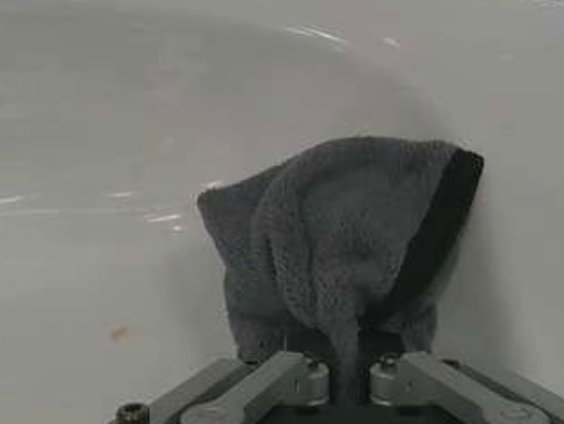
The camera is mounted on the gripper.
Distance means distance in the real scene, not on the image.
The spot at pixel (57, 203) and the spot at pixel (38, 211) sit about 1.0 cm from each other.
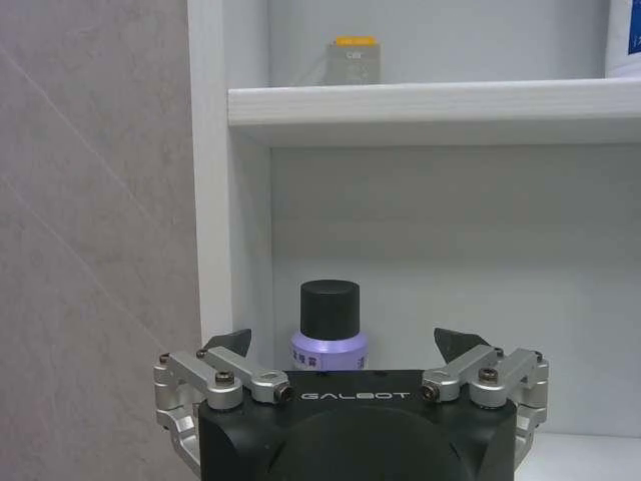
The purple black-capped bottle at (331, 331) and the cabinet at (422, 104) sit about 12.4 cm from each other.
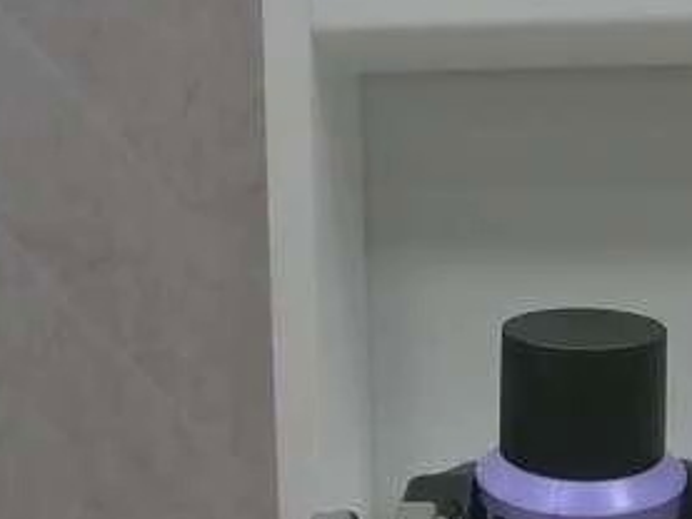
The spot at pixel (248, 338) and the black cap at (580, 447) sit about 30.5 cm from each other.
